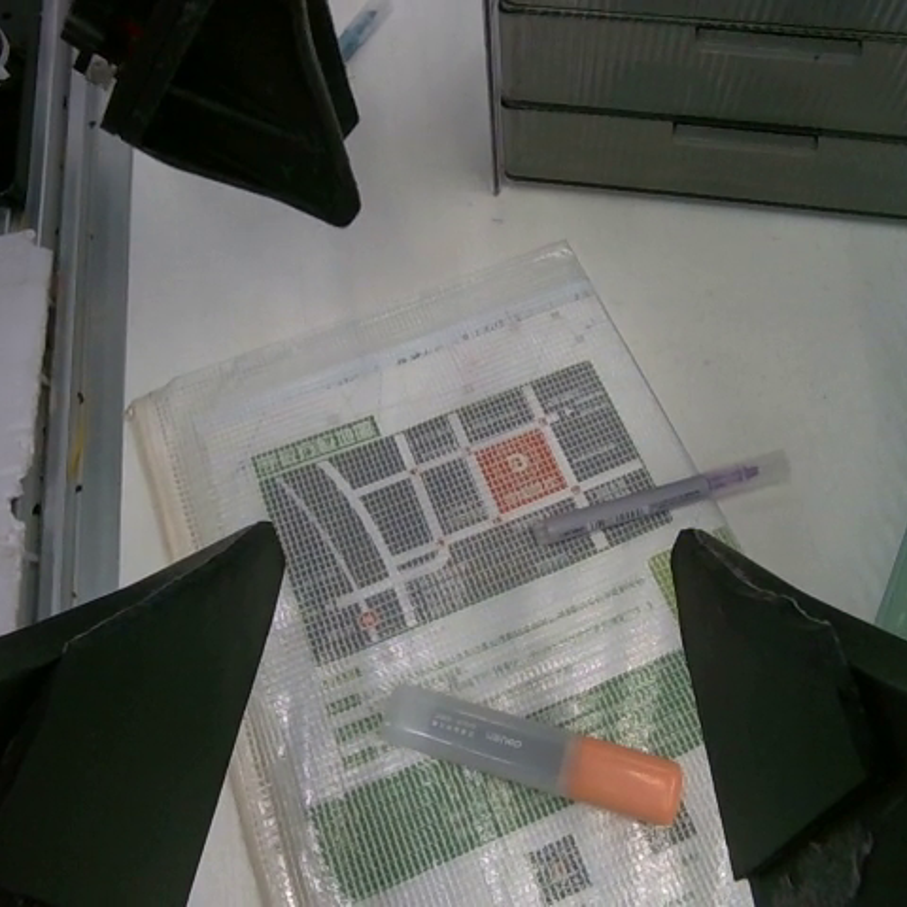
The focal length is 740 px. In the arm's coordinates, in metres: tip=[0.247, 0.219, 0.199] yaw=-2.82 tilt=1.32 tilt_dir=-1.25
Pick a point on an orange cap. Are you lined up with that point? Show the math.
Orange cap: at (624, 779)
Spot straight below the gripper: (487, 680)
Offset right in the picture ~ 0.052 m
Offset up in the picture ~ -0.040 m
Picture right, in the arm's axes = (cos(yaw), sin(yaw)) = (cos(-2.82), sin(-2.82)) = (-0.949, -0.316)
Picture up, in the arm's axes = (-sin(yaw), cos(yaw)) = (0.316, -0.949)
Move = offset right * picture right + offset up * picture up = 0.052 * (-0.949, -0.316) + (-0.040) * (0.316, -0.949) = (-0.062, 0.022) m
Goal = tip + move = (0.247, 0.219) + (-0.062, 0.022) = (0.185, 0.241) m
Length of the move = sqrt((-0.062)**2 + 0.022**2) = 0.066 m
Lined up (within 0.02 m)? 0.066 >= 0.02, so no
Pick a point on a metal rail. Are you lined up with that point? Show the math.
Metal rail: at (70, 284)
Spot straight below the gripper: (487, 680)
Offset right in the picture ~ -0.233 m
Offset up in the picture ~ 0.208 m
Picture right, in the arm's axes = (cos(yaw), sin(yaw)) = (cos(-2.82), sin(-2.82)) = (-0.949, -0.316)
Picture up, in the arm's axes = (-sin(yaw), cos(yaw)) = (0.316, -0.949)
Move = offset right * picture right + offset up * picture up = -0.233 * (-0.949, -0.316) + 0.208 * (0.316, -0.949) = (0.287, -0.124) m
Goal = tip + move = (0.247, 0.219) + (0.287, -0.124) = (0.534, 0.095) m
Length of the move = sqrt(0.287**2 + (-0.124)**2) = 0.313 m
Lined up (within 0.02 m)? 0.313 >= 0.02, so no
